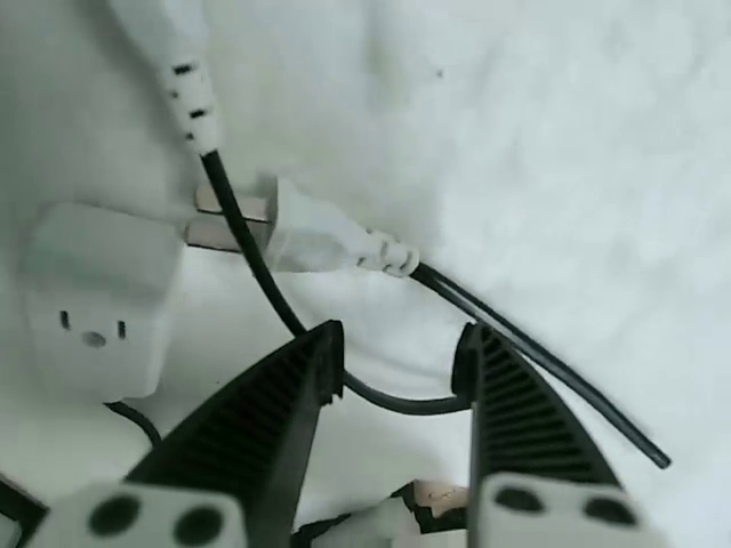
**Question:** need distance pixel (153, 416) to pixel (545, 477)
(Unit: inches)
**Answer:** 5.7 in

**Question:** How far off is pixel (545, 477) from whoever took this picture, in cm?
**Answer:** 8.2 cm

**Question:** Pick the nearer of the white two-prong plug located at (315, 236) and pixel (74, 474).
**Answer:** the white two-prong plug located at (315, 236)

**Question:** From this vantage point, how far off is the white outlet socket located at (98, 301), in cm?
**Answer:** 14.1 cm

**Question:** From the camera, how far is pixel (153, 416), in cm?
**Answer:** 18.3 cm

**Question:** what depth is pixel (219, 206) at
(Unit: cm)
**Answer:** 12.6 cm

